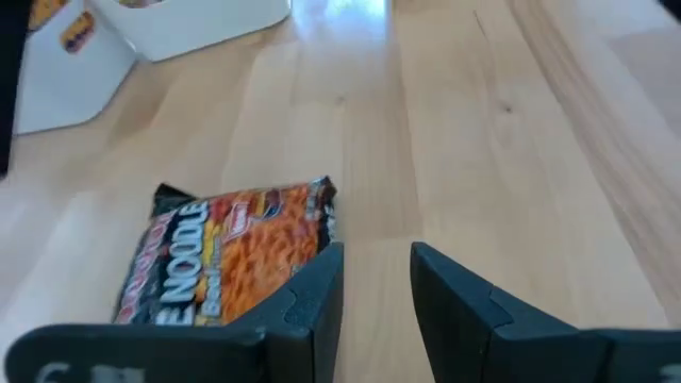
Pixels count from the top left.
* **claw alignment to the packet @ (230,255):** Left: 0.066 m, then down: 0.031 m.
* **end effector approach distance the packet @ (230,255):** 0.053 m.
